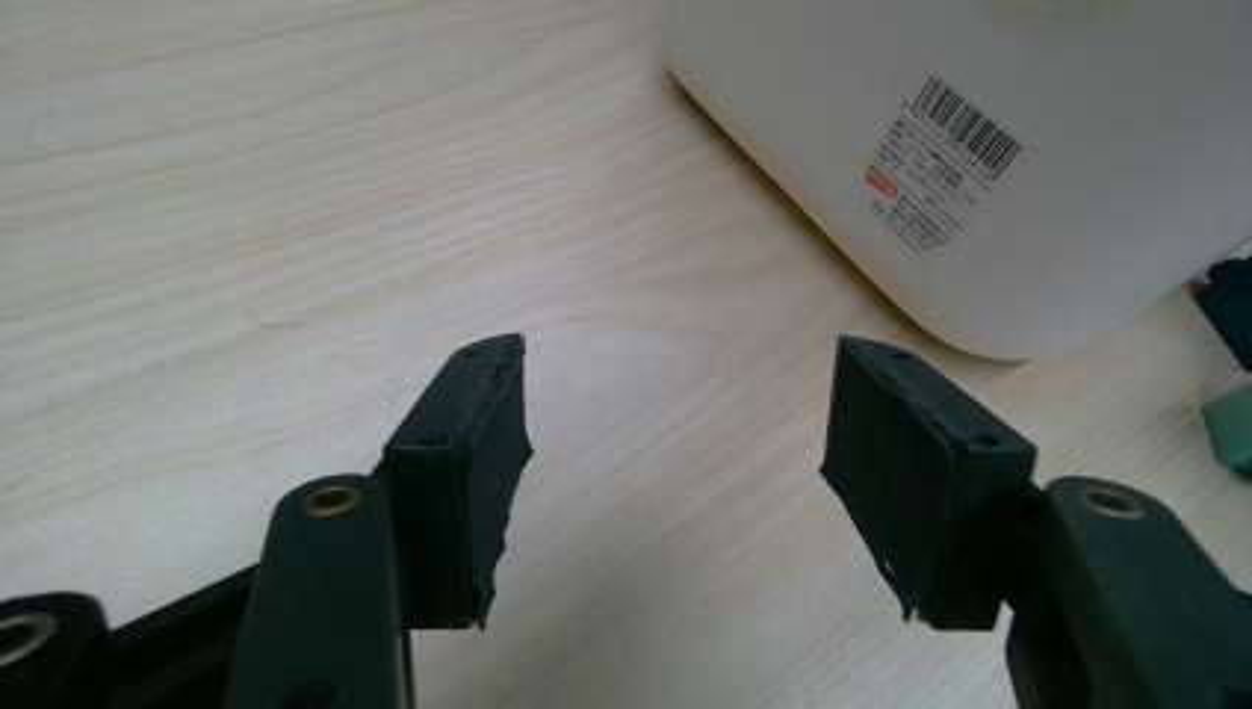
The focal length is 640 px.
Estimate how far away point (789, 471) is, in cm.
15.1
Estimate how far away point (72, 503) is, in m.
0.128
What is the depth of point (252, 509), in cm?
13.2
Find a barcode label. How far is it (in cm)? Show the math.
Pixel: (940, 107)
Endpoints: (919, 92), (1009, 164)
Span in the image = √((1009 - 919)² + (164 - 92)²) = 115 px
Physical span ≈ 2.4 cm
Distance from the camera = focal length × physical span / span in the image = 640 × 2.4 / 115 = 13.4 cm
